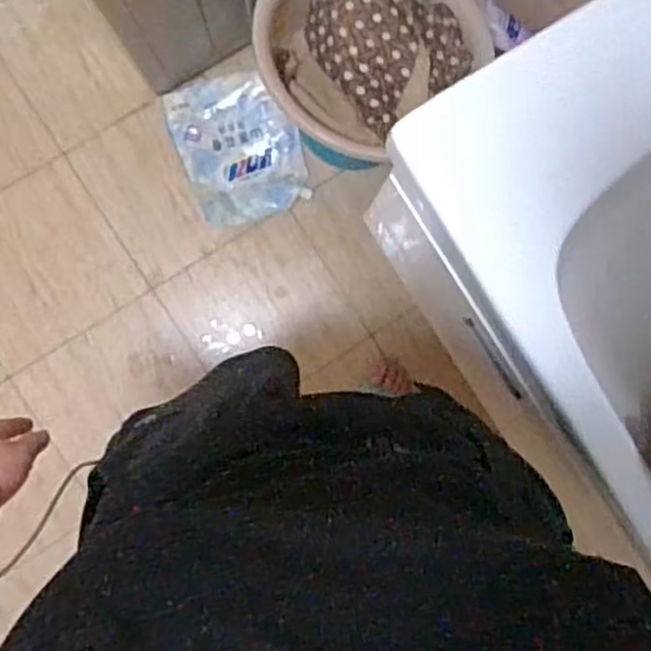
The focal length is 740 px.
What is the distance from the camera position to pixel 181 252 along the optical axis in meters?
1.45

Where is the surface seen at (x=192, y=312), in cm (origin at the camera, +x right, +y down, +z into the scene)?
(-25.1, -2.7, 146.1)

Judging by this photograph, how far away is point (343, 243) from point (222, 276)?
0.24m

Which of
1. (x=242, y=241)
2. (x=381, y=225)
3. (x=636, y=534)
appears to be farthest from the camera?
(x=242, y=241)

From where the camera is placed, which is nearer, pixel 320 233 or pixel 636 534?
pixel 636 534

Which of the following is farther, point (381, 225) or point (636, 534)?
point (381, 225)

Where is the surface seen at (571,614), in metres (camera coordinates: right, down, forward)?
(0.133, 0.155, 0.396)

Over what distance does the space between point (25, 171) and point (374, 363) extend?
2.487 ft

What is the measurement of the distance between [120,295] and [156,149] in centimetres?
28.7

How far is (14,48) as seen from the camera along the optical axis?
143.4 centimetres

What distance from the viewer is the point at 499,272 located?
2.094ft

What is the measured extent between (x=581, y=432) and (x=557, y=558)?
235 mm

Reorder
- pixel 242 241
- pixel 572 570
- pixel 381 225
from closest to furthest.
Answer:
pixel 572 570 → pixel 381 225 → pixel 242 241

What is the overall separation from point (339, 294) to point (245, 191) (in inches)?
10.62

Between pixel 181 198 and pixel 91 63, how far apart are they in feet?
1.01

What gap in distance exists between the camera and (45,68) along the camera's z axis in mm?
1438

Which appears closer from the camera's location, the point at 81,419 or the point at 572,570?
the point at 572,570

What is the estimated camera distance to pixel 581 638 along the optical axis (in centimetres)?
38.9

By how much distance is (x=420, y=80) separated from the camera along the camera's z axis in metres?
1.03

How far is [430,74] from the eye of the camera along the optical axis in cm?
103.7

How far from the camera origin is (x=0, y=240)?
1.44 meters

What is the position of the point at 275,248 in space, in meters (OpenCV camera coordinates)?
(-0.094, -0.151, 1.442)

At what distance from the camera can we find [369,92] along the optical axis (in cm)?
103.4
